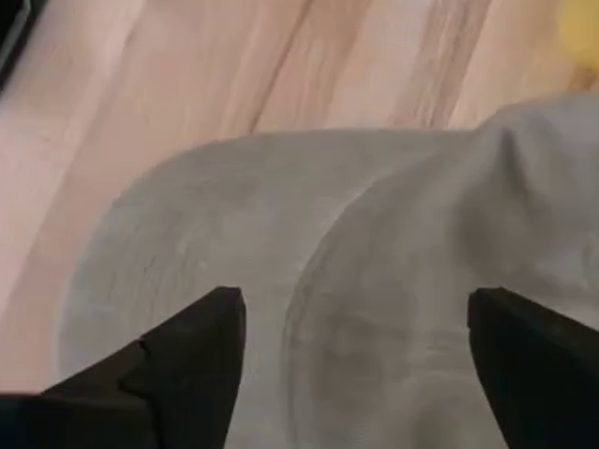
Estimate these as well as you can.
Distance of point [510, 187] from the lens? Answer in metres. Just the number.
0.115
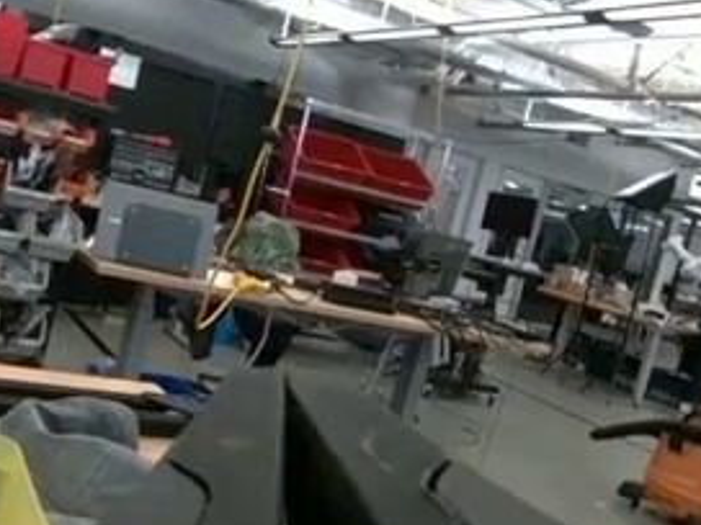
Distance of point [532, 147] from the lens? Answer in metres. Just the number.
5.330
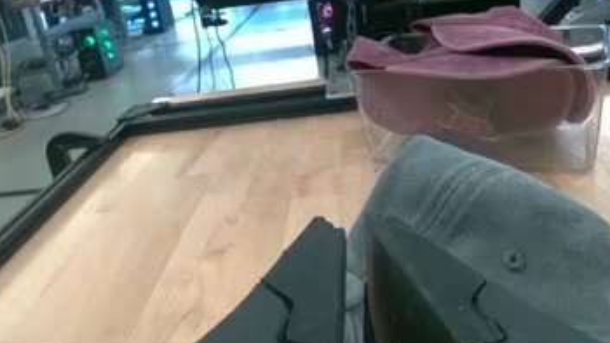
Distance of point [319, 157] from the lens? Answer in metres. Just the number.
0.626
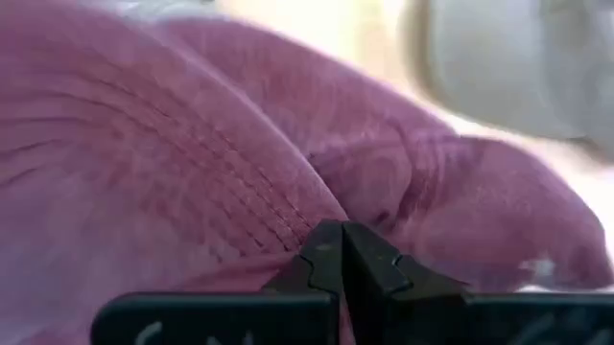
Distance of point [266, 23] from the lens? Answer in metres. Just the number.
0.215
